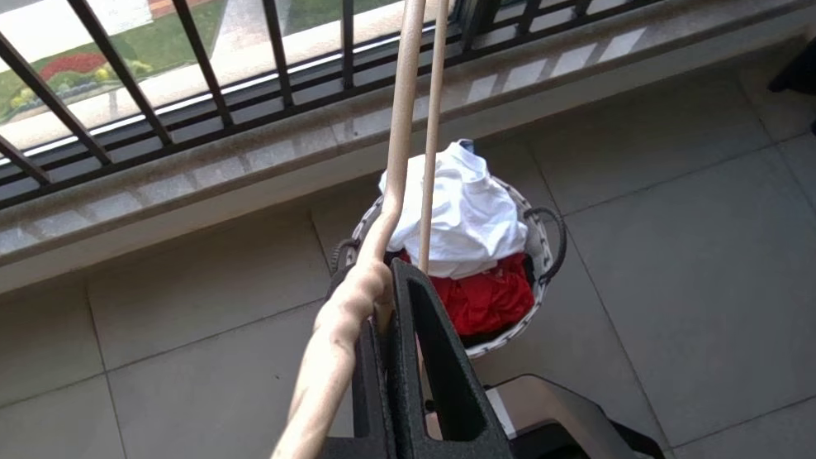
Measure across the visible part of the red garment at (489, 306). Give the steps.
True span: about 12.1 cm
Edge pixels: (480, 273), (497, 334)
Span in pixels = sqrt((497 - 480)^2 + (334 - 273)^2) = 63 px
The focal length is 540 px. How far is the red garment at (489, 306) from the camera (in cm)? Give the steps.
Depth = focal length * true span / span in pixels = 540 * 12.1 / 63 = 103.7 cm
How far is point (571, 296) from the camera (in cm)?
135.7
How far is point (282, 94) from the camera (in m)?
1.118
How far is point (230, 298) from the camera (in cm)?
139.8
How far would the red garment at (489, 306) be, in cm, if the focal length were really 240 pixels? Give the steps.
Depth = focal length * true span / span in pixels = 240 * 12.1 / 63 = 46.1 cm
